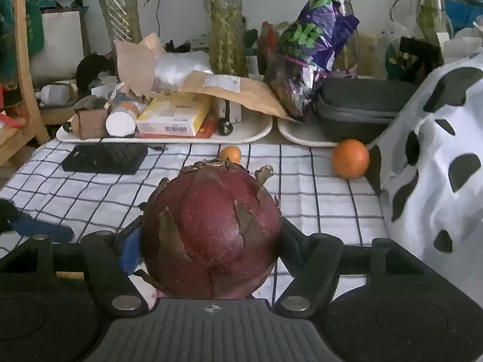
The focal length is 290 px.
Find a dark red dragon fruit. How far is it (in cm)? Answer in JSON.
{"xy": [212, 230], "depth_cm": 10.2}
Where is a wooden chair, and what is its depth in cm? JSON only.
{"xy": [26, 70], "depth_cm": 78.7}
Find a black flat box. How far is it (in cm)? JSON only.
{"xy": [104, 159], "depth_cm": 44.8}
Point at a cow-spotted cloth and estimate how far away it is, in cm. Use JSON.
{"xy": [454, 161], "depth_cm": 23.3}
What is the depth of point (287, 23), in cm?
81.4
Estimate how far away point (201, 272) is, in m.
0.101
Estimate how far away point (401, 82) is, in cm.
41.6
